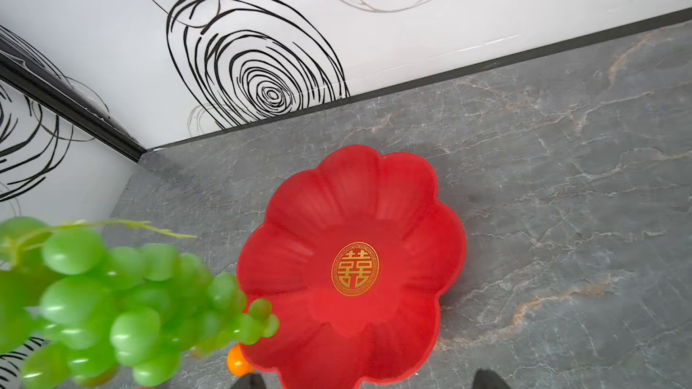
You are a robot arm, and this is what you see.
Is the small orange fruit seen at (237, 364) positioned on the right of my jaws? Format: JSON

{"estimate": false}

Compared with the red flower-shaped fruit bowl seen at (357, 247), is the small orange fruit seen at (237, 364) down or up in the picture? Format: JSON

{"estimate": "down"}

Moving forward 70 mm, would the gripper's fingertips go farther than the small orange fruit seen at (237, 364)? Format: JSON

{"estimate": false}

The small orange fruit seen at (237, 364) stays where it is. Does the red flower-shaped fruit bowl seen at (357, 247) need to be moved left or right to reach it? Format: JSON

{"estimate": "left"}

